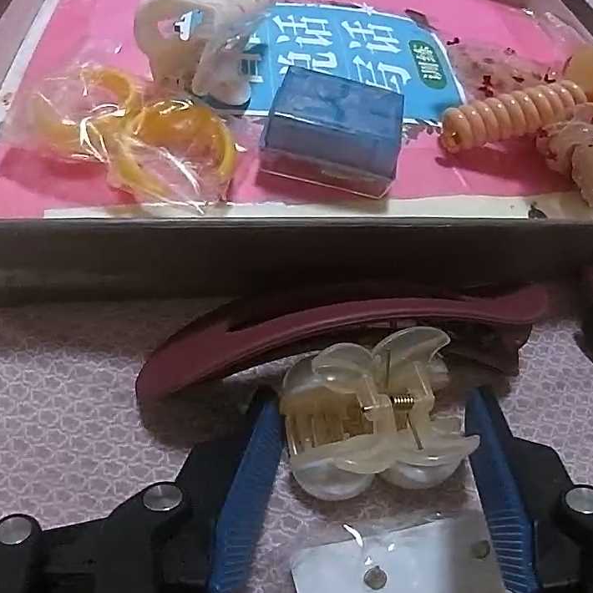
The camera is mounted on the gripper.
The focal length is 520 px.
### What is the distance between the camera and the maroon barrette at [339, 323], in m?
0.109

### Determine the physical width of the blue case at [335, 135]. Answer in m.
0.042

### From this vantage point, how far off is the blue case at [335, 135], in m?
0.153

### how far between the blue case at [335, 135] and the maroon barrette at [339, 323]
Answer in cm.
6.9

